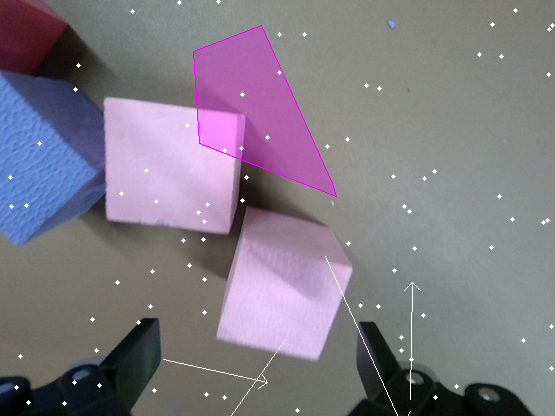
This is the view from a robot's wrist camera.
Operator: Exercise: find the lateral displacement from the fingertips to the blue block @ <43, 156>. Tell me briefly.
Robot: Roughly 4.0 in to the left for the blue block @ <43, 156>.
